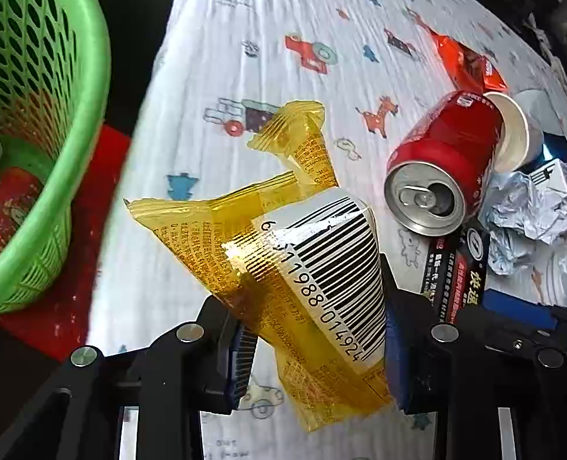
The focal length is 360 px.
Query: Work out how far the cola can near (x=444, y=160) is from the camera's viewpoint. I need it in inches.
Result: Approximately 7 inches
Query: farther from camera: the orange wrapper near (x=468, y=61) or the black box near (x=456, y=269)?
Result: The orange wrapper
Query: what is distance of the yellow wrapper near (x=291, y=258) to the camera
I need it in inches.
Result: Approximately 4 inches
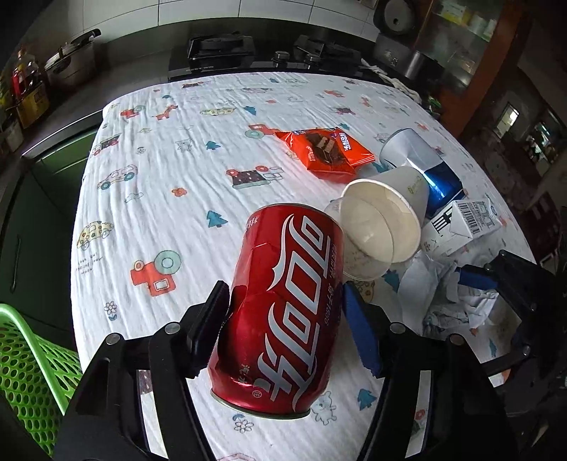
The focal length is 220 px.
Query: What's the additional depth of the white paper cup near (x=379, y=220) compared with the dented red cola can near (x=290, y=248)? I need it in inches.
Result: Approximately 2 inches
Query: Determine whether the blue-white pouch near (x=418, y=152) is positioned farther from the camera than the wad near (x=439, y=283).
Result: Yes
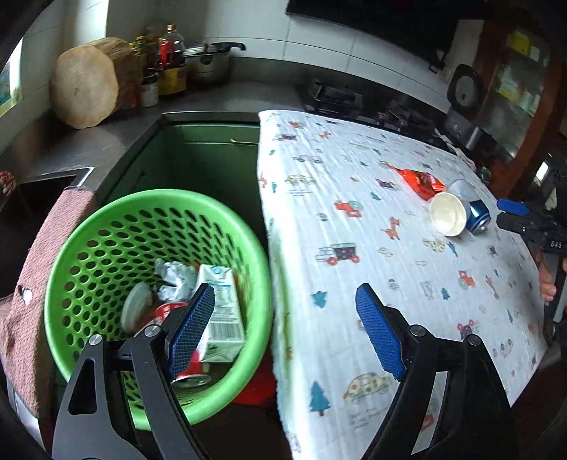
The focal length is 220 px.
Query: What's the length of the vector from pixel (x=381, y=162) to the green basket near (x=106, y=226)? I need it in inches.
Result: Approximately 20 inches
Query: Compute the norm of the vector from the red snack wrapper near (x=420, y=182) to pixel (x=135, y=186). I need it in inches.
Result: Approximately 24 inches
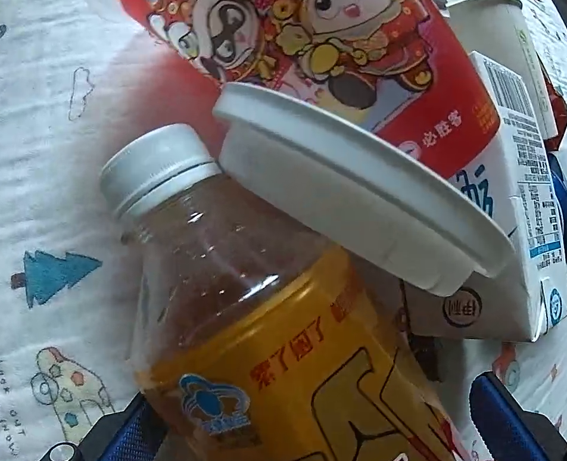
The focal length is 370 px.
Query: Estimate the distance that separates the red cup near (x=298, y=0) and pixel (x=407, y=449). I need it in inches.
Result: Approximately 5 inches
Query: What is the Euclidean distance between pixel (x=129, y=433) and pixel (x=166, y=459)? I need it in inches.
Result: Approximately 2 inches
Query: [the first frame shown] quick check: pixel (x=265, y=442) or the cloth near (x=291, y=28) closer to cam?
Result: Pixel (x=265, y=442)
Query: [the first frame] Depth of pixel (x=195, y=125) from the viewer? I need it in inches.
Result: Approximately 7 inches
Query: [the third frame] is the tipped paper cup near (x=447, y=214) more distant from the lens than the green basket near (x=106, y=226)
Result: Yes
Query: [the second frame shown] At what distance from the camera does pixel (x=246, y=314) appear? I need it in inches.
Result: Approximately 3 inches
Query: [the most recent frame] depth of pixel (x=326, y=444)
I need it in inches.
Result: Approximately 3 inches
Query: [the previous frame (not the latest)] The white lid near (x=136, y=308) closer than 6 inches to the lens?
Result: No
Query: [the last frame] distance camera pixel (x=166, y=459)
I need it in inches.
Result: Approximately 5 inches
